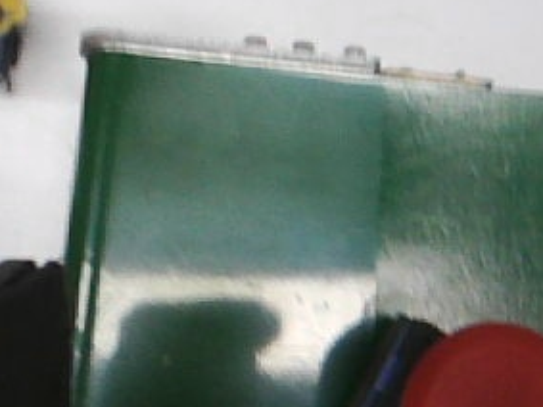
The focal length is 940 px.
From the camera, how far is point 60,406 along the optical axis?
0.377ft

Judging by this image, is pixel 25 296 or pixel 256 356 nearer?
pixel 25 296

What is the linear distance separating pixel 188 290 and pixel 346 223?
4.4cm

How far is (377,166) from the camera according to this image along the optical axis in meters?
0.256

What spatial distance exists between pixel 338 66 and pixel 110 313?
87 millimetres

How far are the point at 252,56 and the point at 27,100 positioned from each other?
10.1cm

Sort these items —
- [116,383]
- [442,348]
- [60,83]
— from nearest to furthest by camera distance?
[442,348] → [116,383] → [60,83]

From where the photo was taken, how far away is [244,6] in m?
0.330

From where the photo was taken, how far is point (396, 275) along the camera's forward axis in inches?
9.98

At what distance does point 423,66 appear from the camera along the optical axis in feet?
1.082

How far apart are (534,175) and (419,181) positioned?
0.108 feet

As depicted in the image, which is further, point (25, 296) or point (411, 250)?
point (411, 250)

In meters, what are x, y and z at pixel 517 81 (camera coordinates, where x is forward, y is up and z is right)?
(0.330, 0.043, 0.088)

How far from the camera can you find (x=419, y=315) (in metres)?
0.252

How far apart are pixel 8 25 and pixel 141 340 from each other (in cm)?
10.8

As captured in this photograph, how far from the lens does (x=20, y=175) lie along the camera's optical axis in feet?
1.052

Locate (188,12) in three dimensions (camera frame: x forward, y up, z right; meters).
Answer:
(0.328, 0.066, -0.029)

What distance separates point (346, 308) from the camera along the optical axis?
9.92 inches

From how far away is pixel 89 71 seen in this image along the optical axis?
259 millimetres

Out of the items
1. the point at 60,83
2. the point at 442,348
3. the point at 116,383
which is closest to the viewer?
the point at 442,348

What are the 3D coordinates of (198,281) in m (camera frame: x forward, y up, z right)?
(0.251, -0.020, -0.018)

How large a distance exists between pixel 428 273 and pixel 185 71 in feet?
0.279

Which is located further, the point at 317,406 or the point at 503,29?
the point at 503,29
